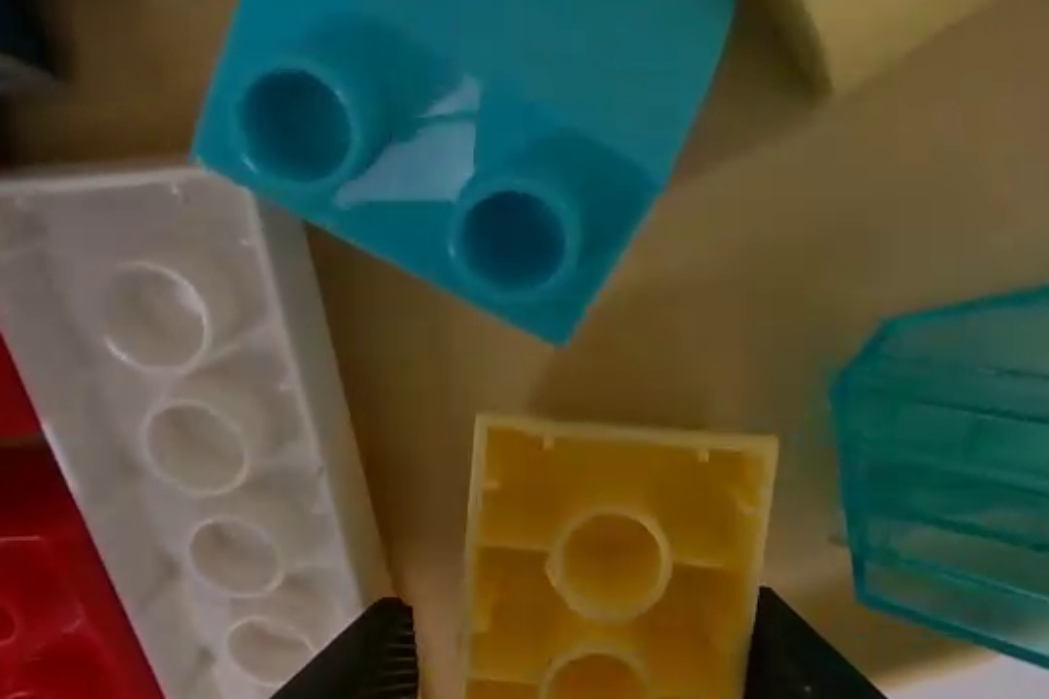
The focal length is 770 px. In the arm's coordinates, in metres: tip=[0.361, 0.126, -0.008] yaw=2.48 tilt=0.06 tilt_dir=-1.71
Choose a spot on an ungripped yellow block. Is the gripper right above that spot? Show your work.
Ungripped yellow block: pixel (601, 637)
Going straight down, the gripper lands at: (574, 637)
Gap right in the picture ≈ 0.003 m
Gap up in the picture ≈ 0.011 m
Picture right, in the arm's axes = (cos(yaw), sin(yaw)) = (cos(2.48), sin(2.48)) = (-0.789, 0.614)
Picture up, in the arm's axes = (-sin(yaw), cos(yaw)) = (-0.614, -0.789)
Move = gap right * picture right + gap up * picture up = 0.003 * (-0.789, 0.614) + 0.011 * (-0.614, -0.789) = (-0.009, -0.007) m
Target = tip + move = (0.361, 0.126) + (-0.009, -0.007) = (0.352, 0.119) m
Length of the move = sqrt((-0.009)^2 + (-0.007)^2) = 0.011 m
Lined up (within 0.02 m)? 0.011 < 0.02, so yes
